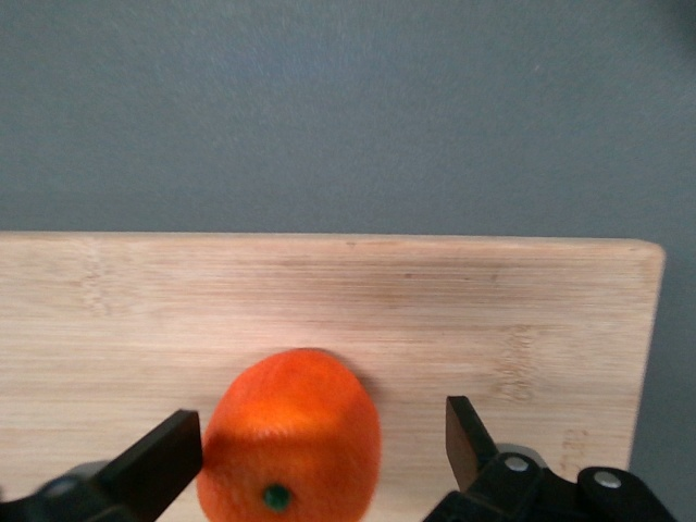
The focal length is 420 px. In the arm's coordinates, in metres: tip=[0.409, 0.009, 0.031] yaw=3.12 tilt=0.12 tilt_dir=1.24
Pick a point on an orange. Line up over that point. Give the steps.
Orange: pixel (294, 437)
Going straight down, the gripper lands at: (324, 424)
Error right in the image ~ -0.007 m
Error up in the image ~ 0.011 m (as if seen from straight overhead; perspective puts the point's pixel below the landing spot)
Image right, in the arm's axes = (cos(yaw), sin(yaw)) = (cos(3.12), sin(3.12)) = (-1.000, 0.022)
Image up, in the arm's axes = (-sin(yaw), cos(yaw)) = (-0.022, -1.000)
Move = error right * image right + error up * image up = -0.007 * (-1.000, 0.022) + 0.011 * (-0.022, -1.000) = (0.007, -0.011) m
Target = tip + move = (0.409, 0.009) + (0.007, -0.011) = (0.416, -0.002) m
Distance to move = sqrt(0.007**2 + (-0.011)**2) = 0.013 m
Lined up to begin with (within 0.02 m)? 0.013 < 0.02, so yes
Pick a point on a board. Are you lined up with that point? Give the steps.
Board: pixel (128, 328)
Going straight down, the gripper lands at: (324, 424)
Error right in the image ~ -0.087 m
Error up in the image ~ 0.032 m
Image right, in the arm's axes = (cos(yaw), sin(yaw)) = (cos(3.12), sin(3.12)) = (-1.000, 0.022)
Image up, in the arm's axes = (-sin(yaw), cos(yaw)) = (-0.022, -1.000)
Move = error right * image right + error up * image up = -0.087 * (-1.000, 0.022) + 0.032 * (-0.022, -1.000) = (0.086, -0.034) m
Target = tip + move = (0.409, 0.009) + (0.086, -0.034) = (0.495, -0.025) m
Distance to move = sqrt(0.086**2 + (-0.034)**2) = 0.092 m
Lined up (within 0.02 m)? 0.092 >= 0.02, so no
